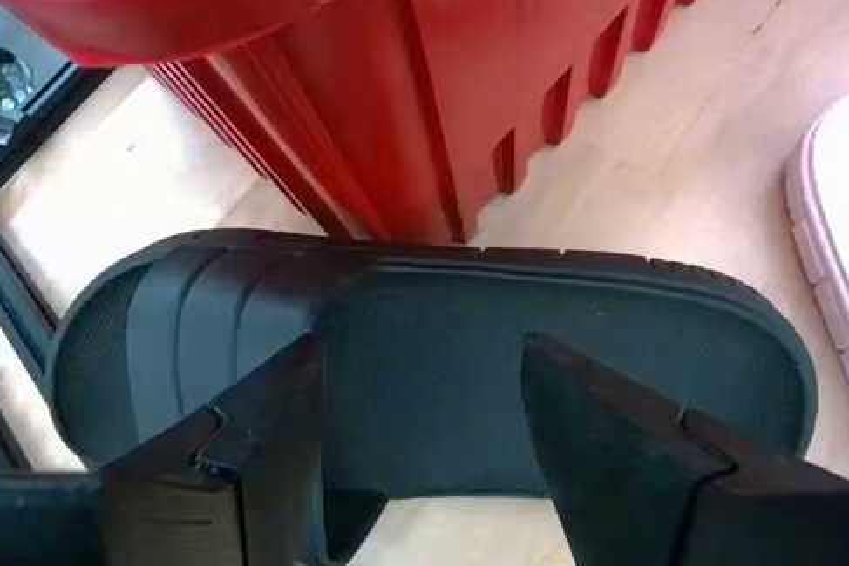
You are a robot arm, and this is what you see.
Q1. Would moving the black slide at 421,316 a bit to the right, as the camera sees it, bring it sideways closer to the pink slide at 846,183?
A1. yes

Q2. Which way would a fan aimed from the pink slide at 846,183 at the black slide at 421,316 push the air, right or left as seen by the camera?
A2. left

